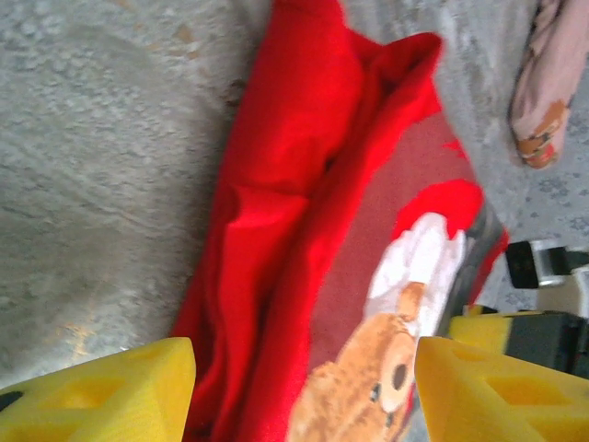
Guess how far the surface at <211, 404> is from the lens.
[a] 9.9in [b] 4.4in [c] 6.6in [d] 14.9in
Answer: [b]
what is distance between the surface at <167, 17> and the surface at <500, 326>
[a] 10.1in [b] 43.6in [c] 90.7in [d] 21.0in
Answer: [a]
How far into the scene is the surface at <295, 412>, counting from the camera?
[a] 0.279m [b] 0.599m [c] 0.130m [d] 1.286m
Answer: [c]
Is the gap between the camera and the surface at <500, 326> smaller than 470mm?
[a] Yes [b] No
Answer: [a]
